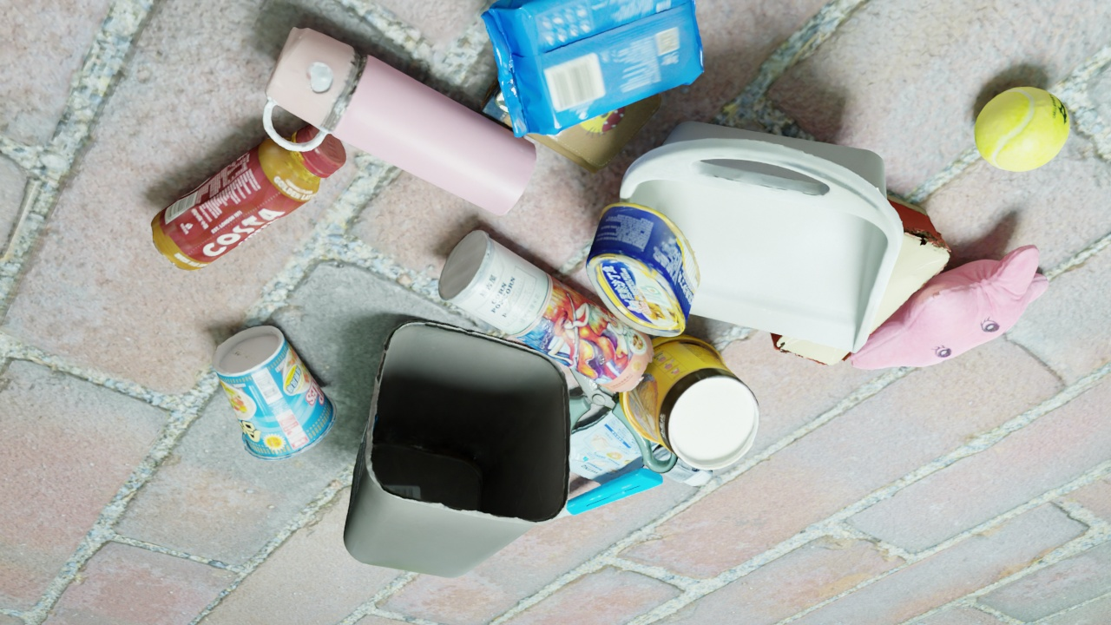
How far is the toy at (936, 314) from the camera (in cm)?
76.8
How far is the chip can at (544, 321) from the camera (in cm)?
75.5
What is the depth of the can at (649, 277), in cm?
65.2
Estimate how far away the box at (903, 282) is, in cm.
74.3
